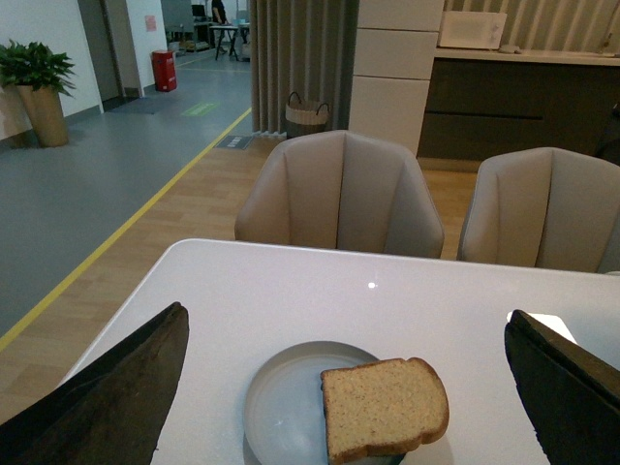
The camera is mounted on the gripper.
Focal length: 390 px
Is the camera closer to point (57, 421) than to point (245, 326)? Return a boolean.
True
Is the camera closer to point (319, 241) than to point (213, 398)? Return a boolean.
False
Is the camera closer to point (73, 313) than to point (449, 360)? Return a boolean.
False
Checking: how far is point (568, 262) from my camera right now?
34.4 in.
Q: distance between point (319, 241) and point (73, 313)?
47.7 in.
